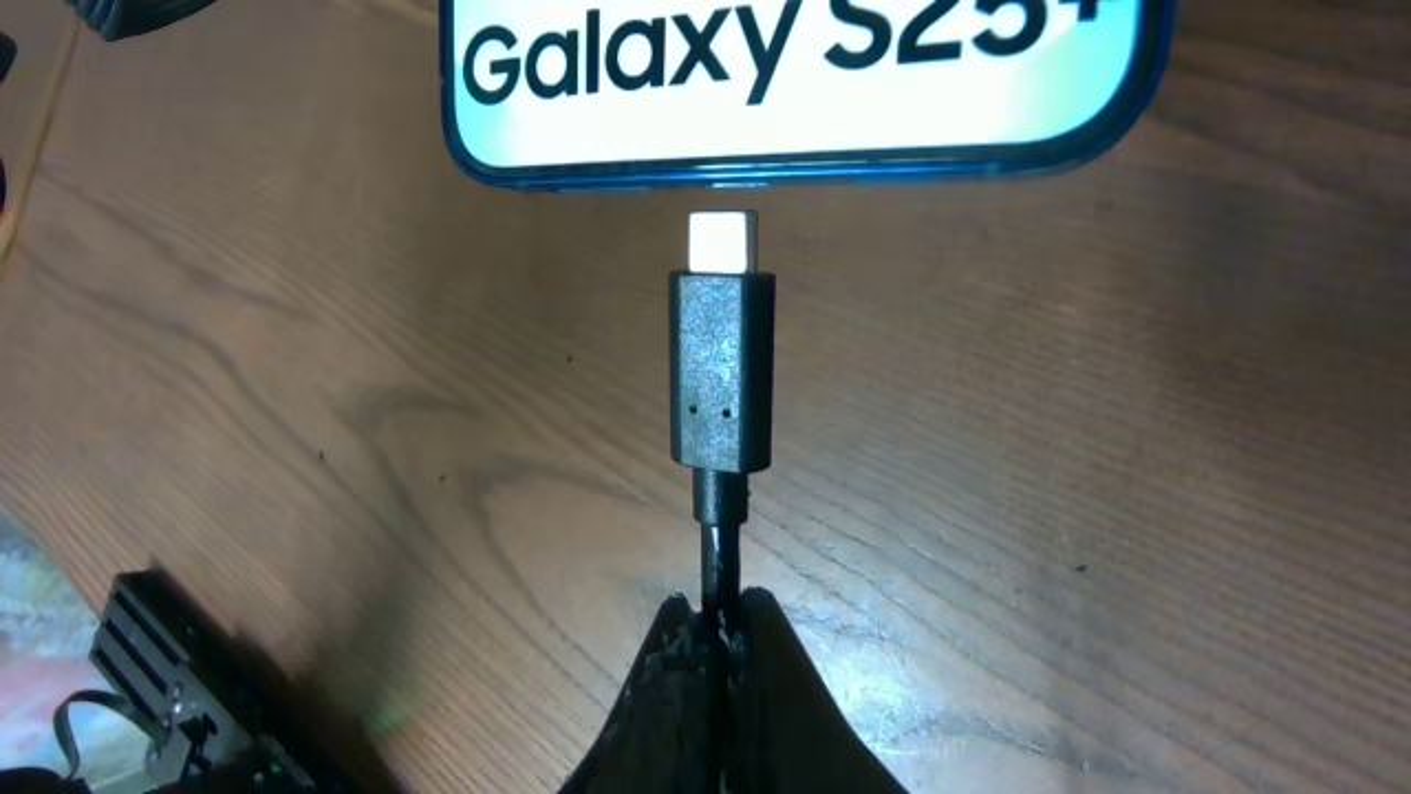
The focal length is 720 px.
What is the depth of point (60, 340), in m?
0.573
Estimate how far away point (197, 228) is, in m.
0.495
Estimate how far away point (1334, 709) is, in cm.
19.7
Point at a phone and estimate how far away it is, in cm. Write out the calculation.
Pixel: (629, 95)
Endpoints: (444, 94), (1151, 94)
Size in the image = 1151 - 444 = 707 px
Real size ~ 7.6 cm
Depth = focal length * real size / size in the image = 720 * 7.6 / 707 = 7.7 cm
